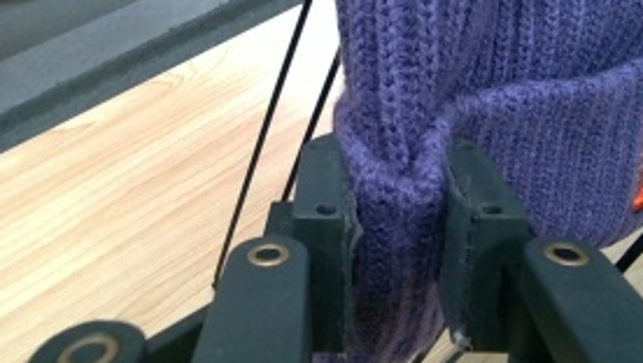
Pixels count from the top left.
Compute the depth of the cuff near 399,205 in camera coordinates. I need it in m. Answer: Approximately 0.084 metres.
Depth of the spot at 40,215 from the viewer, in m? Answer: Approximately 0.359 metres.
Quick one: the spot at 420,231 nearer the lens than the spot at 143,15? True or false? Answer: True.
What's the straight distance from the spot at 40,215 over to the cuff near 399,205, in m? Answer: Approximately 0.346 metres.
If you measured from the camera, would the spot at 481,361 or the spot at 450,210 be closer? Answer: The spot at 450,210.
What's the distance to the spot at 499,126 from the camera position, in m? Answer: Approximately 0.099 metres.
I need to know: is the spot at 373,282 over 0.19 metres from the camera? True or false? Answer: False.
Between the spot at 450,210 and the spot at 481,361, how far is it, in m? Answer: Approximately 0.233 metres.
